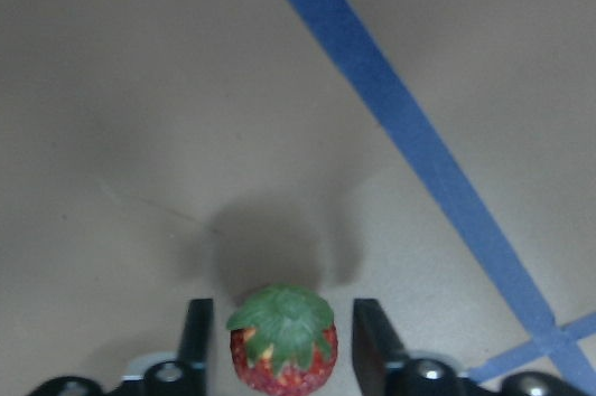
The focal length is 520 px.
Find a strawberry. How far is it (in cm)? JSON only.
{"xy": [283, 336], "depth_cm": 14.0}
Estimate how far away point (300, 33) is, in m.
0.12
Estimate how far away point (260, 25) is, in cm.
11.7
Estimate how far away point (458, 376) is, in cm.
10.9
